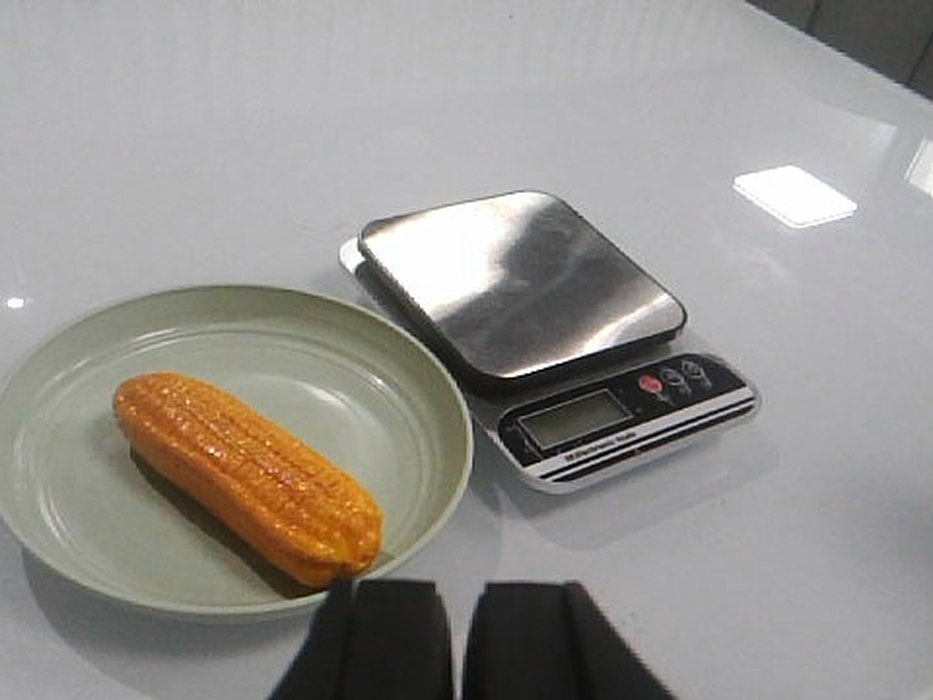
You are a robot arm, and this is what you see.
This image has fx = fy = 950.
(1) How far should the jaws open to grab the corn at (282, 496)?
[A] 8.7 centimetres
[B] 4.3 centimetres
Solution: [B]
